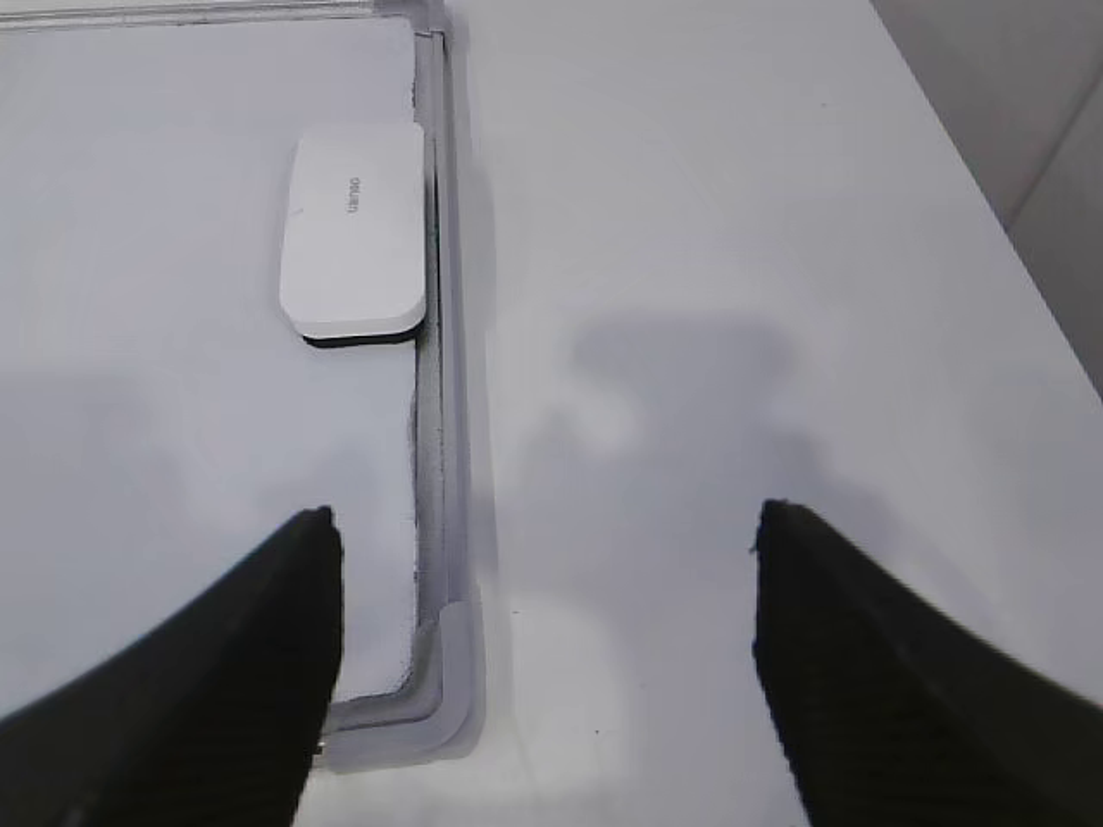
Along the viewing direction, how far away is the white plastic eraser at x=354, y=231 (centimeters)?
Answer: 36.9 cm.
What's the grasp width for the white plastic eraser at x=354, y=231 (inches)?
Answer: 2.4 in.
